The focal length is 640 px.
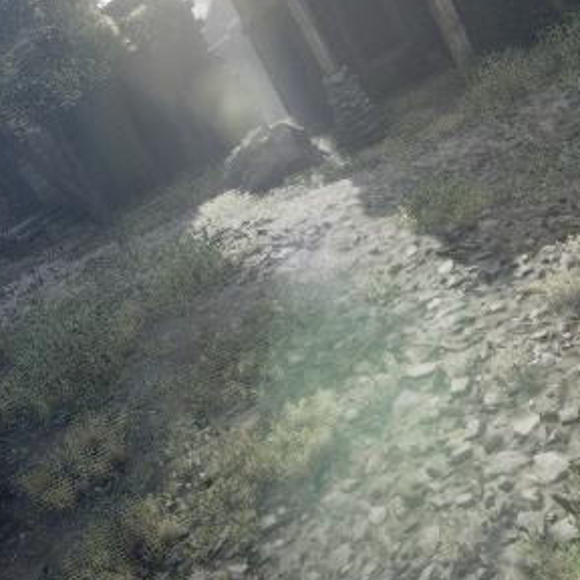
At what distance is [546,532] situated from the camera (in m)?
3.80

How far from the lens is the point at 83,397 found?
8079mm

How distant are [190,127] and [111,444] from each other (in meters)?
17.3

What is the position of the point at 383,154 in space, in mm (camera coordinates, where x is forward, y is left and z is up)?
(11689, -1718, 2559)

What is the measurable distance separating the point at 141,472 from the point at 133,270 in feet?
18.8

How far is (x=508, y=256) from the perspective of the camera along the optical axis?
21.3 ft

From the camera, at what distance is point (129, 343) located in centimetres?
822

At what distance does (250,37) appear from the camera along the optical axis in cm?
1911

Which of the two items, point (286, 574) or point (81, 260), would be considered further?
point (81, 260)

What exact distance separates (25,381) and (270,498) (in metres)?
4.77

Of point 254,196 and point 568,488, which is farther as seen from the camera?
point 254,196

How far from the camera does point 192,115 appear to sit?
22.1m

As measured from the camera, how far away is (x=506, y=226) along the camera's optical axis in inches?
277

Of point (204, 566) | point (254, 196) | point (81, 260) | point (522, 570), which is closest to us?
point (522, 570)

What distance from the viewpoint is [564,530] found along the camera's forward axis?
3.69 m

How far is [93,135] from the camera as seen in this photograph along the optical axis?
2420cm

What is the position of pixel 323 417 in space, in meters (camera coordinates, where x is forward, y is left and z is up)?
(5.41, -0.25, -0.96)

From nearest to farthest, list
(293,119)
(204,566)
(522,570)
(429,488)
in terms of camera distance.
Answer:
(522,570) → (429,488) → (204,566) → (293,119)

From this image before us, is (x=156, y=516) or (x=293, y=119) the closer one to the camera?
(x=156, y=516)

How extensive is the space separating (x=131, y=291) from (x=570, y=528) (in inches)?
322

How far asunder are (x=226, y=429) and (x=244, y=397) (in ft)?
1.41

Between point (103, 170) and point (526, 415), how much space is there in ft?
74.3

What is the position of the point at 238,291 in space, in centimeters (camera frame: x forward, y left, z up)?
(859, 69, 5)
